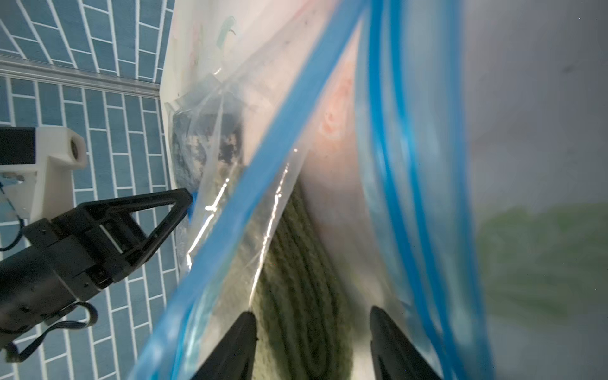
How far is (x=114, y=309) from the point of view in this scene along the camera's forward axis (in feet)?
1.88

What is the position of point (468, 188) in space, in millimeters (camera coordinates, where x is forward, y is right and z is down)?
(72, 54, -2)

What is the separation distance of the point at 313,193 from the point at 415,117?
0.220 feet

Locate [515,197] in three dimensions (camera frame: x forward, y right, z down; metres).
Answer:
(0.063, 0.062, 0.000)

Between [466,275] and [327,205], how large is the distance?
0.225 feet

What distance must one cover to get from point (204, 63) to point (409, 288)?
32.2 centimetres

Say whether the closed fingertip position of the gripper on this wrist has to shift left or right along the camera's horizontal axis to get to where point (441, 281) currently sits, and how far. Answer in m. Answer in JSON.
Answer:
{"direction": "right", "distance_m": 0.051}

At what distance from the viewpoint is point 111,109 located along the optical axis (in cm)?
59.6

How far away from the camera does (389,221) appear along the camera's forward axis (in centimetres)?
9.5

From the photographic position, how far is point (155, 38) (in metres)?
0.49

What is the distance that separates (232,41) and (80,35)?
20.63 inches

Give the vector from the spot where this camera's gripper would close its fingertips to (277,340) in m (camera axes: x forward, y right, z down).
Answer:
(0.011, -0.015, 0.017)

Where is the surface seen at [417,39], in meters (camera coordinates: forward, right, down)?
(0.079, 0.041, -0.054)

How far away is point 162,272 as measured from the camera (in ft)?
2.13

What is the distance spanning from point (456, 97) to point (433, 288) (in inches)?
2.58

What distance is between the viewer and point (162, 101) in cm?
58.6

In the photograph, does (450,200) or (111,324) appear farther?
(111,324)

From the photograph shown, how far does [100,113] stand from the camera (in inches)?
22.95

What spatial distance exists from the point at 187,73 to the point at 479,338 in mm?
439

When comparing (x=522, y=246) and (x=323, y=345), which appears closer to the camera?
(x=522, y=246)

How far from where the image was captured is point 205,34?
26.3cm

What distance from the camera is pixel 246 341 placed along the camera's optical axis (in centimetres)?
8.2

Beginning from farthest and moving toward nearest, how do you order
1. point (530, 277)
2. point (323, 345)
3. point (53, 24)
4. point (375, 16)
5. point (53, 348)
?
point (53, 348) > point (53, 24) > point (323, 345) > point (375, 16) > point (530, 277)

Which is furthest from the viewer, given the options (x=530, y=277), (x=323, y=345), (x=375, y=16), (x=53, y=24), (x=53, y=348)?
(x=53, y=348)

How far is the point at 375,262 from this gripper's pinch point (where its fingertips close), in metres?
0.04

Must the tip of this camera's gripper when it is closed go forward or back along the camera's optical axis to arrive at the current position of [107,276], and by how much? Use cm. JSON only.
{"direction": "forward", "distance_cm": 8.1}

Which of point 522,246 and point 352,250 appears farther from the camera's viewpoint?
point 352,250
